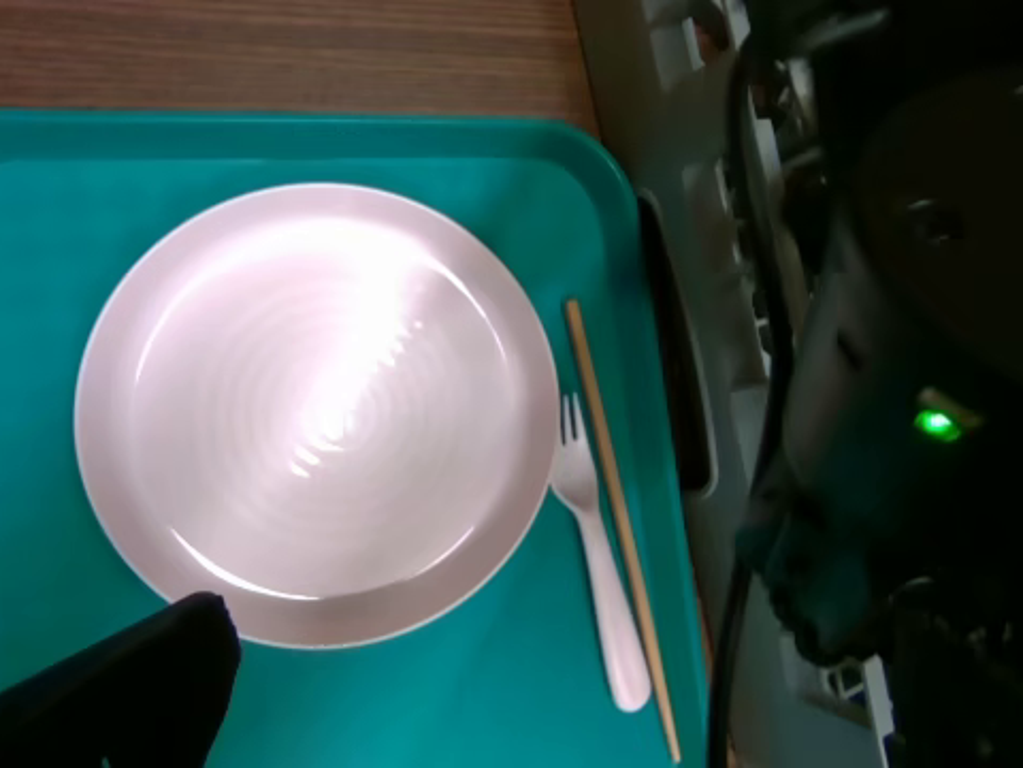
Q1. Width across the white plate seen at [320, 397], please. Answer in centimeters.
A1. I'd estimate 18.5 centimeters.

